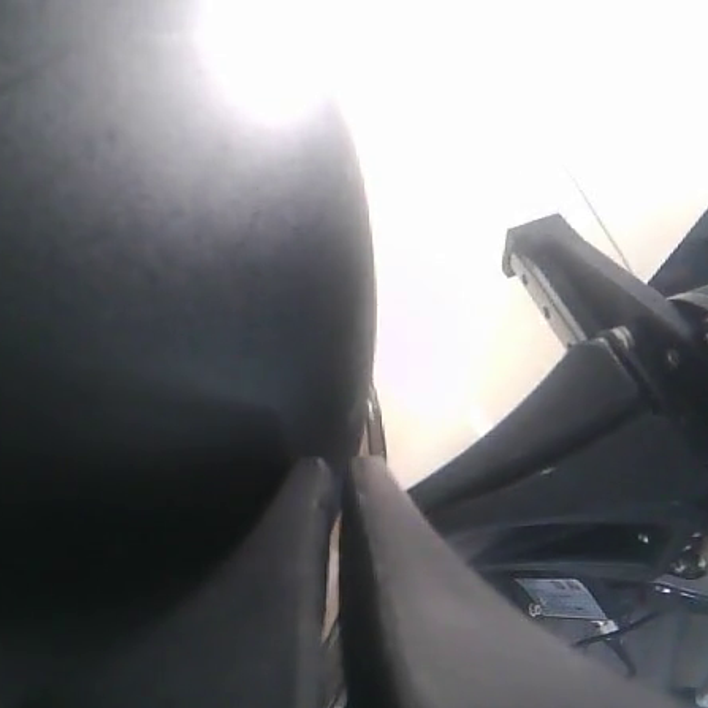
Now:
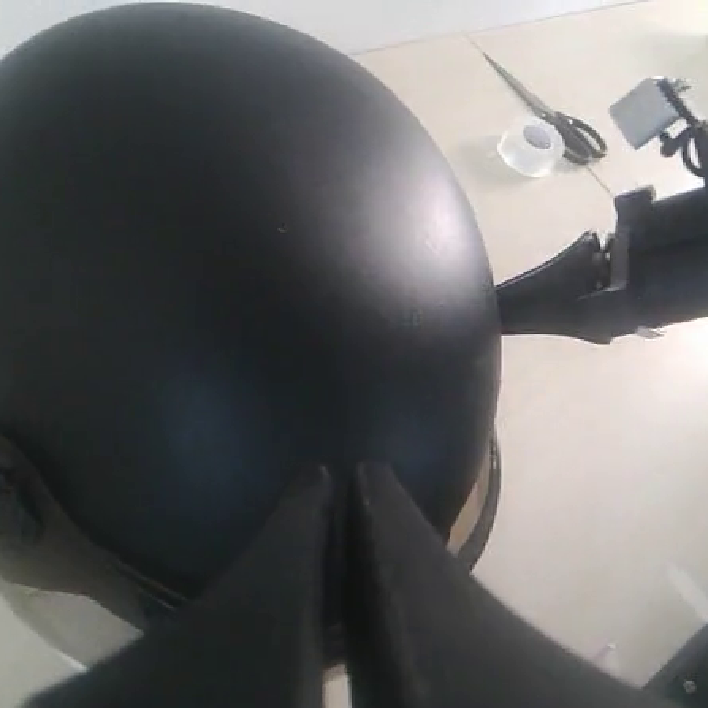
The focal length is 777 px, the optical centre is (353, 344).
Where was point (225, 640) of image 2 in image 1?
on the gripper
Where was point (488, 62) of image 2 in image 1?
out of view
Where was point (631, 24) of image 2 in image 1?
out of view
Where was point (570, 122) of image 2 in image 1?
out of view
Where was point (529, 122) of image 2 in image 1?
out of view
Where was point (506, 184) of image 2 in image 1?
out of view
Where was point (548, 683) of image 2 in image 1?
on the gripper
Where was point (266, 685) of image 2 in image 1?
on the gripper
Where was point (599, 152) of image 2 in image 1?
out of view
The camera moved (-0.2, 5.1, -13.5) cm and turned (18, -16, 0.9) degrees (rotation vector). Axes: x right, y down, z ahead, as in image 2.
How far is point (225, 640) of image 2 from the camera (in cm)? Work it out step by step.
Match in image 1: it moves with the camera, so can't triangulate
Estimated depth ≈ 6.8 cm
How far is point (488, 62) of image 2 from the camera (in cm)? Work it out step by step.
Match in image 1: out of view, so can't triangulate
Estimated depth ≈ 103.0 cm
